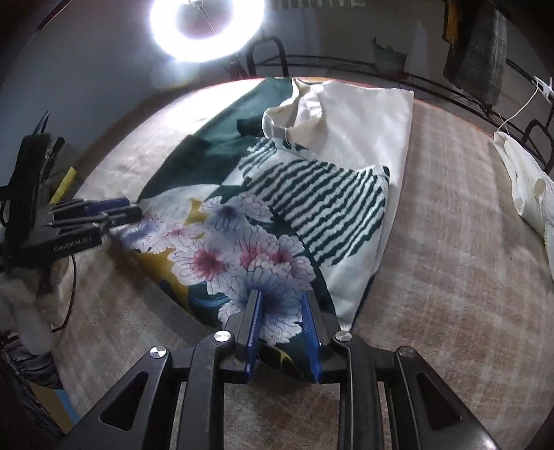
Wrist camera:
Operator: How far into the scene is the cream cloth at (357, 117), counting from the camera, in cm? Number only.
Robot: 23
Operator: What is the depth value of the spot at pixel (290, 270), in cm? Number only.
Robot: 13
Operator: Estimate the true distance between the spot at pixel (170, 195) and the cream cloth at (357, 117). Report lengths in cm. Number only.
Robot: 24
